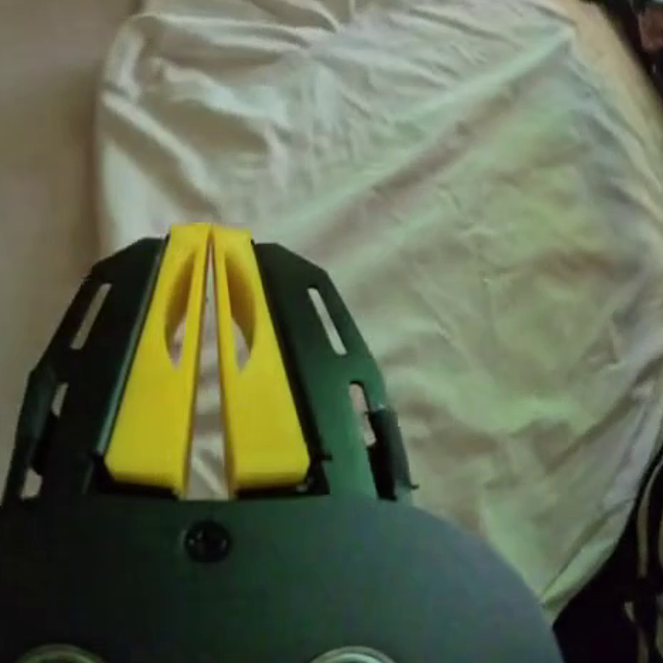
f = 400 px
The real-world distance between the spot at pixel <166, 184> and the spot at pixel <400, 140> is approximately sixteen centimetres.
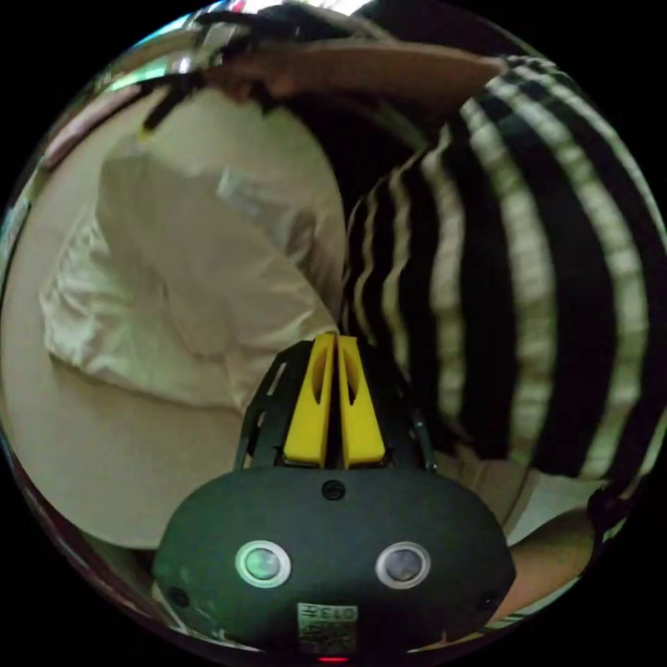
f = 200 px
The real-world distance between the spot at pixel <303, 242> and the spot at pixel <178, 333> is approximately seventeen centimetres.
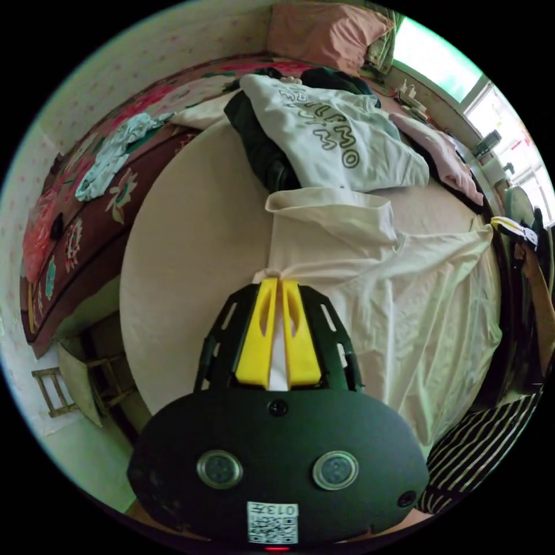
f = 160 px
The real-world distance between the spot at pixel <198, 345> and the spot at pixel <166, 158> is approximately thirty-eight centimetres.
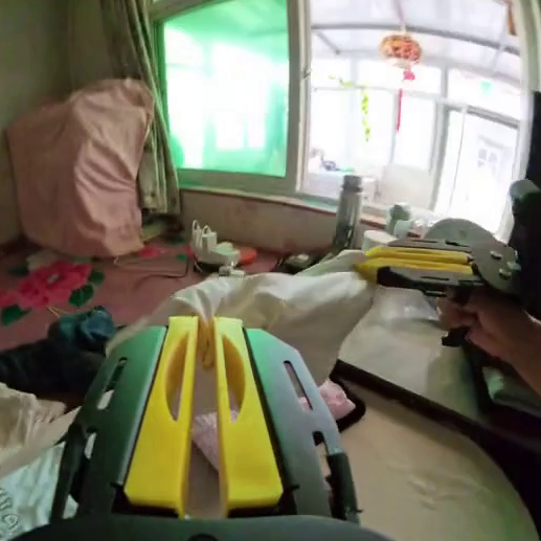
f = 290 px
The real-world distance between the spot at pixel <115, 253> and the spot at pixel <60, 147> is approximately fifty-nine centimetres.
